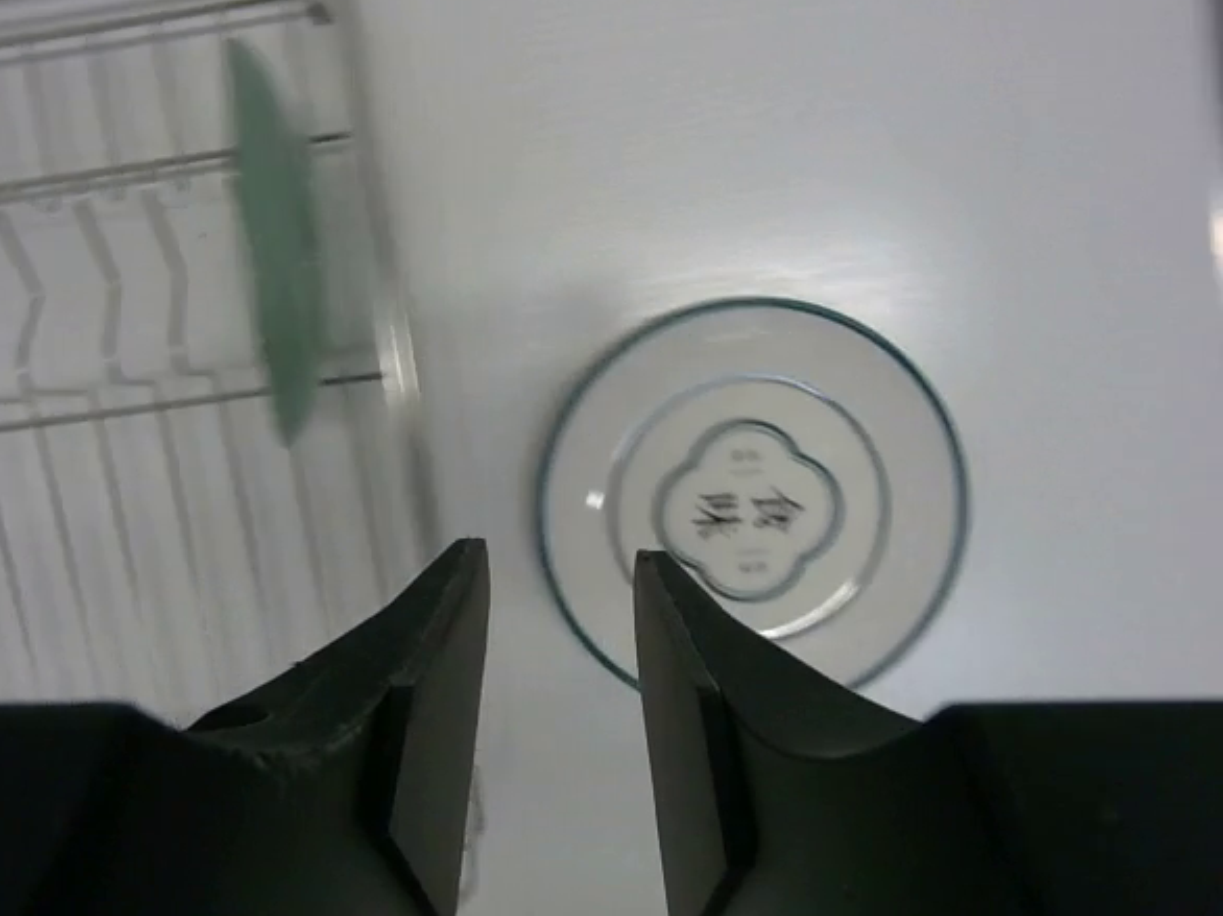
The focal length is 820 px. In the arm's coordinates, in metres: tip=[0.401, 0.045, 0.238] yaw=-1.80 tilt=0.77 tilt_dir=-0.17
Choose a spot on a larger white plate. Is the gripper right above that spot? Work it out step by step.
Larger white plate: at (756, 439)
Where the gripper would land: (589, 446)
Gap right in the image ~ 0.080 m
Gap up in the image ~ 0.003 m
Image right, in the arm's axes = (cos(yaw), sin(yaw)) = (cos(-1.80), sin(-1.80)) = (-0.227, -0.974)
Image up, in the arm's axes = (-sin(yaw), cos(yaw)) = (0.974, -0.227)
Move = gap right * image right + gap up * image up = 0.080 * (-0.227, -0.974) + 0.003 * (0.974, -0.227) = (-0.015, -0.079) m
Goal = tip + move = (0.401, 0.045) + (-0.015, -0.079) = (0.386, -0.034) m
Distance to move = sqrt((-0.015)**2 + (-0.079)**2) = 0.080 m
Lined up (within 0.02 m)? 0.080 >= 0.02, so no
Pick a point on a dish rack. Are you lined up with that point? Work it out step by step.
Dish rack: at (107, 533)
Where the gripper would land: (589, 446)
Gap right in the image ~ -0.243 m
Gap up in the image ~ -0.045 m
Image right, in the arm's axes = (cos(yaw), sin(yaw)) = (cos(-1.80), sin(-1.80)) = (-0.227, -0.974)
Image up, in the arm's axes = (-sin(yaw), cos(yaw)) = (0.974, -0.227)
Move = gap right * image right + gap up * image up = -0.243 * (-0.227, -0.974) + (-0.045) * (0.974, -0.227) = (0.011, 0.247) m
Goal = tip + move = (0.401, 0.045) + (0.011, 0.247) = (0.412, 0.292) m
Distance to move = sqrt(0.011**2 + 0.247**2) = 0.247 m
Lined up (within 0.02 m)? 0.247 >= 0.02, so no
